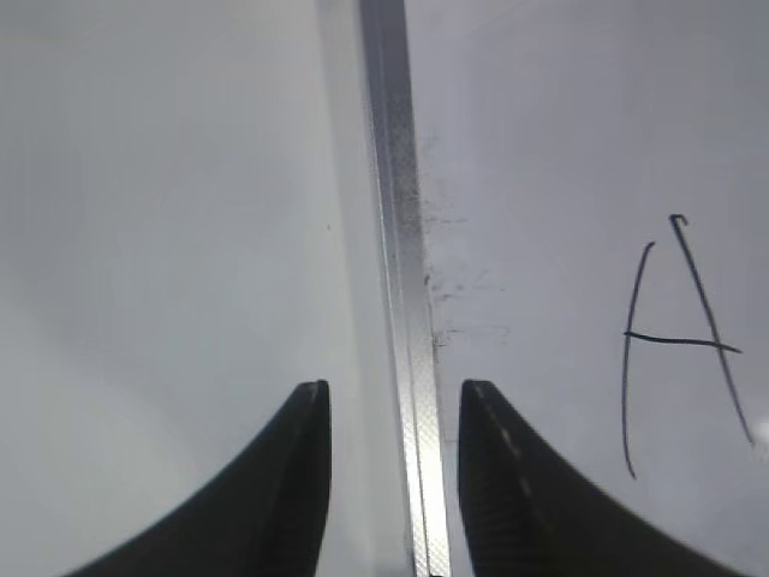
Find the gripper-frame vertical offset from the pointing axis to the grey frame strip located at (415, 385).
6.6 centimetres down.
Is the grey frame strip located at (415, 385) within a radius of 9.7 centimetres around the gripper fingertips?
No.
